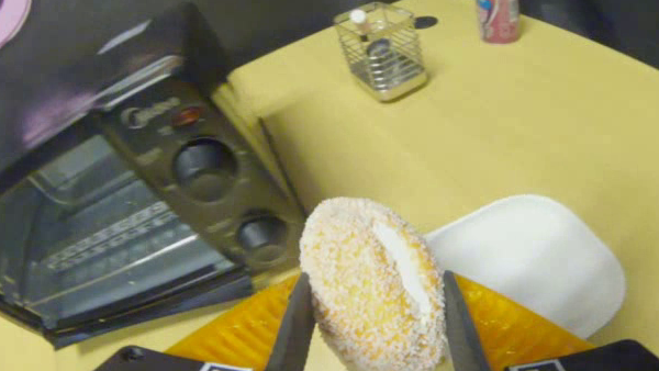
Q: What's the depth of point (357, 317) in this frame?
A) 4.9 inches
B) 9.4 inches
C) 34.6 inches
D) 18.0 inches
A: A)
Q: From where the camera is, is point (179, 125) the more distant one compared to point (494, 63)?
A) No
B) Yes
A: A)
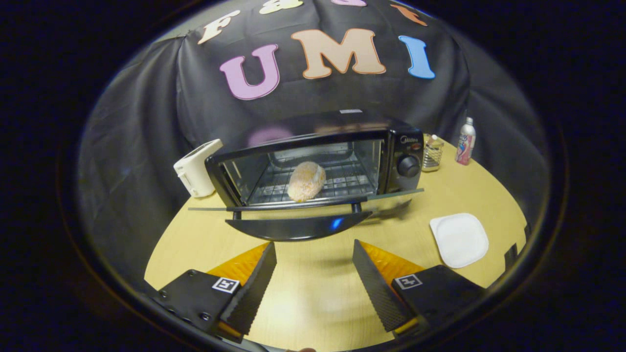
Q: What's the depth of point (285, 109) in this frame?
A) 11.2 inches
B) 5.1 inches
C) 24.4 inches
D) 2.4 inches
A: C)
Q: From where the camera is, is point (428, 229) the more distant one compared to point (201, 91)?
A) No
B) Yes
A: A)
